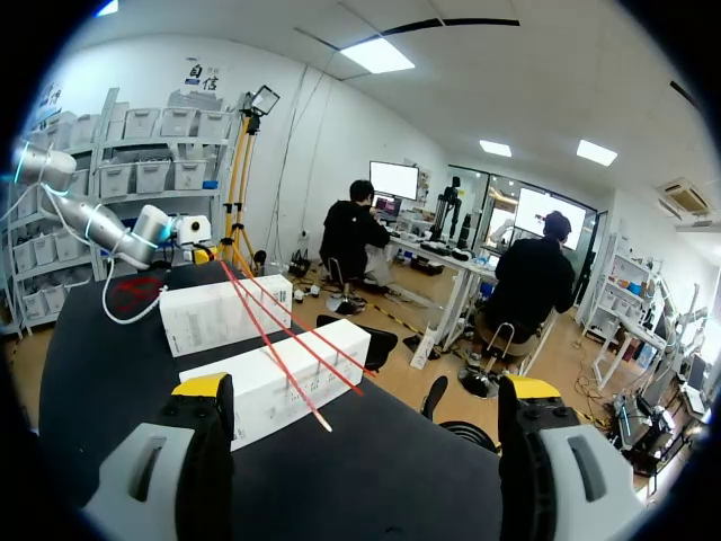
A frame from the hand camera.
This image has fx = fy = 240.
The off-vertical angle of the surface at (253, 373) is 89°.
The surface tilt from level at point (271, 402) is 89°.
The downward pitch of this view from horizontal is 19°.
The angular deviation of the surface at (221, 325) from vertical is 0°.
